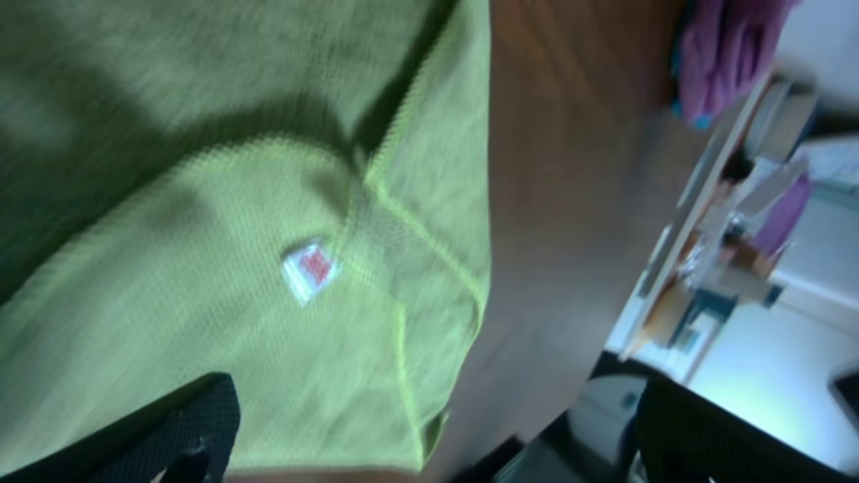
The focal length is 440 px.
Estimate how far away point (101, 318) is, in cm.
11.7
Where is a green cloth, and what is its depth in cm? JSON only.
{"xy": [156, 306], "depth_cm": 12.5}
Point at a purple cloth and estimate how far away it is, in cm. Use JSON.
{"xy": [732, 31], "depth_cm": 36.8}
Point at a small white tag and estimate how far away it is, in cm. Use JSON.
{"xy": [309, 269], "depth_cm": 15.7}
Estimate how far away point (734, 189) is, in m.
1.144
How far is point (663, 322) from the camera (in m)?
1.130
